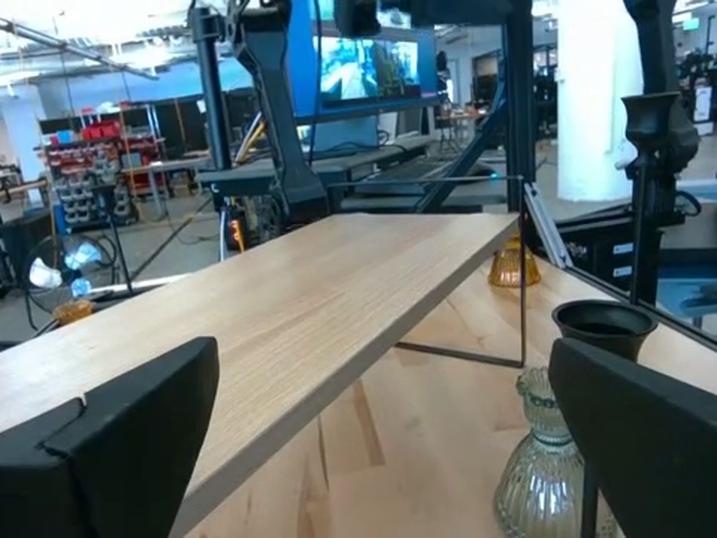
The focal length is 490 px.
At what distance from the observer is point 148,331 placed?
25.7cm

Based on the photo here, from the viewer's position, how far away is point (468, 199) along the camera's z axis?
827 millimetres

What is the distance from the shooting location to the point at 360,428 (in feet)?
1.29

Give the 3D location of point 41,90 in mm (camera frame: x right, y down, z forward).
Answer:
(-2453, -1379, 3633)

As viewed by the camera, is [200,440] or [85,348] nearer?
[200,440]

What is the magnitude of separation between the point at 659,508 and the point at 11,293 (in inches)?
143.12

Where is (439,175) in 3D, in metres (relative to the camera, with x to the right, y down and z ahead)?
(0.148, -0.171, 0.894)

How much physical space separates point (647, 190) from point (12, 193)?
3.83 metres

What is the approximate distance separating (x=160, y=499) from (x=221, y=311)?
0.20 meters

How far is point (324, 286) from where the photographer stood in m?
0.30

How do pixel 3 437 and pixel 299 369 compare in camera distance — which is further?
pixel 299 369

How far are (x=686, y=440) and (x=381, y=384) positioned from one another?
38.7cm

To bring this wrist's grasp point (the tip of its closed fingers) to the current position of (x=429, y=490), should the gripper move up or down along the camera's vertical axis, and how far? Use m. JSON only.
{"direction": "down", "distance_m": 0.130}

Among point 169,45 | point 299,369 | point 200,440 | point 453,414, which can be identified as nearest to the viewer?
point 200,440

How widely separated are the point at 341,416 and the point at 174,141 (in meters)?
3.73

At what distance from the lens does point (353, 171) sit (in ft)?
3.33

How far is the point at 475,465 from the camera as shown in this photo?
1.126 feet

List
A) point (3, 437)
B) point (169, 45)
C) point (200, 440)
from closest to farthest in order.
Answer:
point (3, 437) < point (200, 440) < point (169, 45)

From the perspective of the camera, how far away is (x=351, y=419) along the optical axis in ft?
1.34

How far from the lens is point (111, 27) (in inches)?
137.87

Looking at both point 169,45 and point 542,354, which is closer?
point 542,354

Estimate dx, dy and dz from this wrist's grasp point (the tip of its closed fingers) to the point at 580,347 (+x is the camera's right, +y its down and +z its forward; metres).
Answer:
(0.039, -0.004, -0.009)

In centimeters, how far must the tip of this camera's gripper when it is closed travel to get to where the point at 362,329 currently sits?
12.5

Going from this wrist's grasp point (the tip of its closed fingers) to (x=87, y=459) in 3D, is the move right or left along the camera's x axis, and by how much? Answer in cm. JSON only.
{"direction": "left", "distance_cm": 4.1}

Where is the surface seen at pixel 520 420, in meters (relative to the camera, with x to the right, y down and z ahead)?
(0.128, 0.120, 0.385)

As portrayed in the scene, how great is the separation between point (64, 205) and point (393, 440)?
3555 millimetres

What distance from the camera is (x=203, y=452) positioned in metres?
0.16
